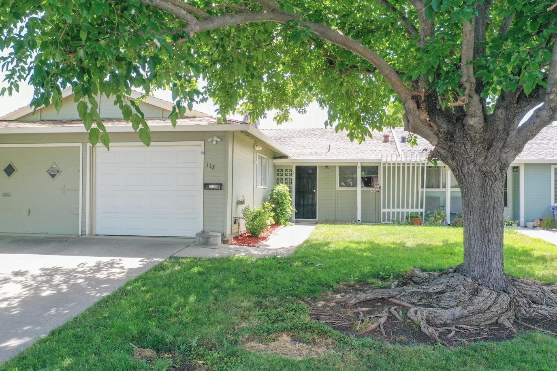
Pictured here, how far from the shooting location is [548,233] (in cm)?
1063

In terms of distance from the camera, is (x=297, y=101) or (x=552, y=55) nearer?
(x=552, y=55)

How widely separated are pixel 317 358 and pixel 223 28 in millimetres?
4412

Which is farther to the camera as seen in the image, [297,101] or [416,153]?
[416,153]

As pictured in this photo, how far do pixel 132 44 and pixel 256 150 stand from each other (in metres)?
7.77

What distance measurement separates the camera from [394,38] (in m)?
5.78

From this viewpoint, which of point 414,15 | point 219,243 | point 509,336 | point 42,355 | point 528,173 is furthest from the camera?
point 528,173

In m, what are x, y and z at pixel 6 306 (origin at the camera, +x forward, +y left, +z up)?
(3.99, 3.02, -1.35)

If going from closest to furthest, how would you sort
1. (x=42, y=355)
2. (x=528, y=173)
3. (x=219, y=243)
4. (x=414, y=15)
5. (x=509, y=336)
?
(x=42, y=355), (x=509, y=336), (x=414, y=15), (x=219, y=243), (x=528, y=173)

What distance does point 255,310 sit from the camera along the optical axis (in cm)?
397

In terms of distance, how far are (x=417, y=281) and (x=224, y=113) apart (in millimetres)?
4180

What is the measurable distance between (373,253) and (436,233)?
12.9 feet

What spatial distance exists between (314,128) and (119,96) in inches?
594

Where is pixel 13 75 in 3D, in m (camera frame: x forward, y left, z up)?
(3.65, 2.69, 1.11)

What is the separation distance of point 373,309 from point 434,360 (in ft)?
3.65

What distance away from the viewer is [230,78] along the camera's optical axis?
4.95 m

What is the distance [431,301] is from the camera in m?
3.97

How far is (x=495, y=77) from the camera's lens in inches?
147

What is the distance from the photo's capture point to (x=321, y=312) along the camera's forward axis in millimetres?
3965

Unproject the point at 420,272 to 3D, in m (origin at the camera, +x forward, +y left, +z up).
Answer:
(5.18, -1.99, -1.23)

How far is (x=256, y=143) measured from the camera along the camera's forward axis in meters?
10.5

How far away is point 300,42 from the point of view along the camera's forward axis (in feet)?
17.7

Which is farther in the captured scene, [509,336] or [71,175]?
[71,175]
